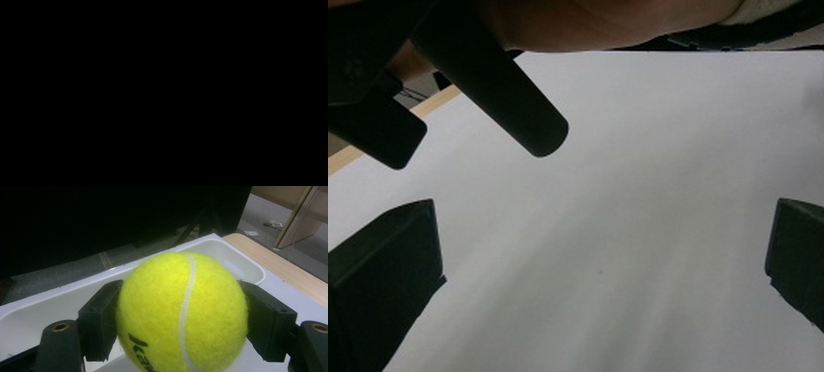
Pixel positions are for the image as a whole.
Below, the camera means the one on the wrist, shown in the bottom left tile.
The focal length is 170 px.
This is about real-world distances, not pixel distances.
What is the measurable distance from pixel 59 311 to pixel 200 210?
1.397 metres

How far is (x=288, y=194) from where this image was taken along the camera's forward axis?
4.292 feet

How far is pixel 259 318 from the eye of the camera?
7.5 centimetres

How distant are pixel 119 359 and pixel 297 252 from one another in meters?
1.830

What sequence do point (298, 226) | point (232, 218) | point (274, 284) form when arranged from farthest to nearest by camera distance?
point (298, 226), point (232, 218), point (274, 284)

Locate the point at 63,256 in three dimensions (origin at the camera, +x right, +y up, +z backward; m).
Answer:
(-0.648, 0.147, -1.085)

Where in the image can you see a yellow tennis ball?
(182, 311)

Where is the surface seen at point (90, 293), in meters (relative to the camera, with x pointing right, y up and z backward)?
(-0.083, -0.016, -0.190)

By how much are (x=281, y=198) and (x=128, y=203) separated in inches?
48.45

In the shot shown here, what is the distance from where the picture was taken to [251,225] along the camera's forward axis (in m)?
1.823

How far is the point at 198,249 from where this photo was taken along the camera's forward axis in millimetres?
243

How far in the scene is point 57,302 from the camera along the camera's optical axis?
17.6 cm

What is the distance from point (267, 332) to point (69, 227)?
1133mm

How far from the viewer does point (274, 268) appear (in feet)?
1.250

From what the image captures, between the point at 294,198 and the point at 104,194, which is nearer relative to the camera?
the point at 104,194

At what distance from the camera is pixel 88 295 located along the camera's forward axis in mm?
191

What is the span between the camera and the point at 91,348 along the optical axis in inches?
2.68

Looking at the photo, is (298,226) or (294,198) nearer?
(294,198)
